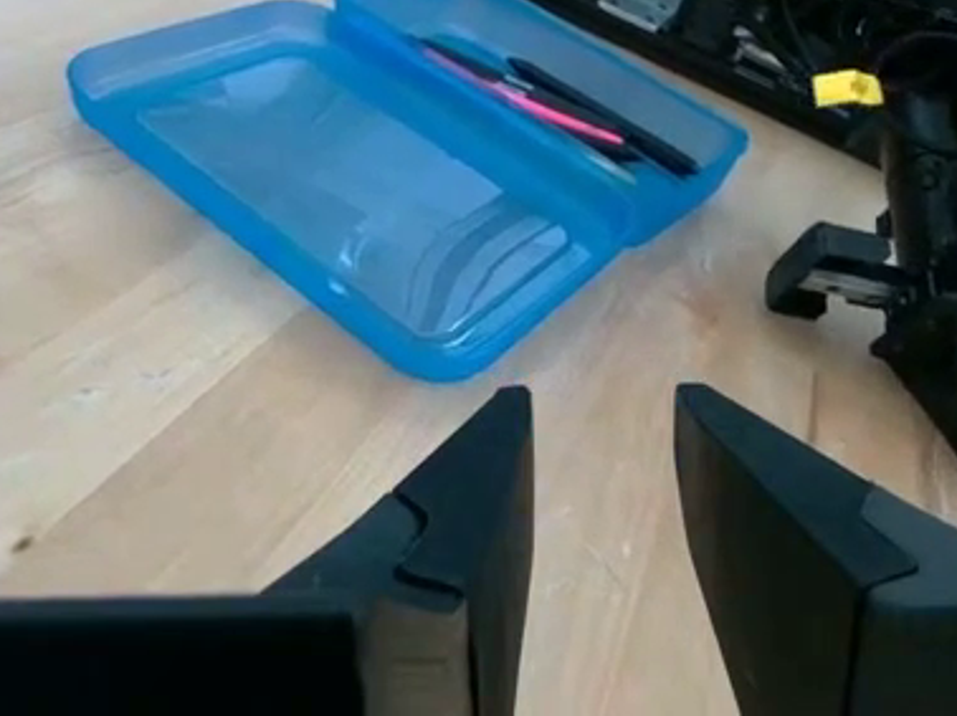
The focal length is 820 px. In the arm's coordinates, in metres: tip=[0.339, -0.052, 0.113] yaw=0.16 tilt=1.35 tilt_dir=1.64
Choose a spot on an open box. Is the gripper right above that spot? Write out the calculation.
Open box: at (388, 160)
Going straight down, the gripper lands: below the picture
Error right in the picture ≈ -0.033 m
Error up in the picture ≈ 0.262 m
Picture right, in the arm's axes = (cos(yaw), sin(yaw)) = (cos(0.16), sin(0.16)) = (0.987, 0.159)
Picture up, in the arm's axes = (-sin(yaw), cos(yaw)) = (-0.159, 0.987)
Move = error right × picture right + error up × picture up = -0.033 × (0.987, 0.159) + 0.262 × (-0.159, 0.987) = (-0.074, 0.253) m
Target = tip + move = (0.339, -0.052) + (-0.074, 0.253) = (0.265, 0.201) m
Distance to move = √((-0.074)² + 0.253²) = 0.264 m
Lined up (within 0.02 m)? 0.264 ≥ 0.02, so no
